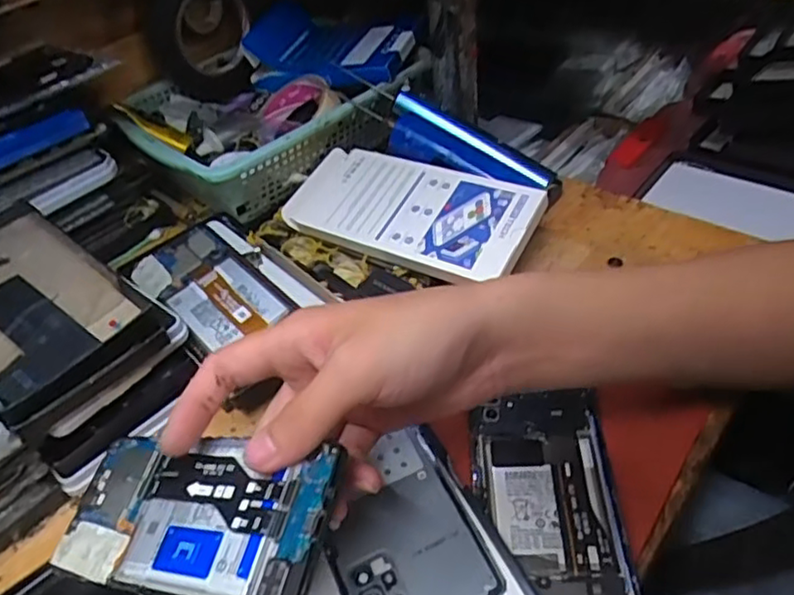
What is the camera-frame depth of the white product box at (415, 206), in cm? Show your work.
Edge pixels: (295, 191), (527, 245)
Real size across the view ≈ 18.7 cm
Size in pixels = √((527 − 295)² + (245 − 191)²) = 238 px
Focal length ≈ 650 px
Distance = focal length × real size / size in pixels = 650 × 18.7 / 238 = 51.1 cm
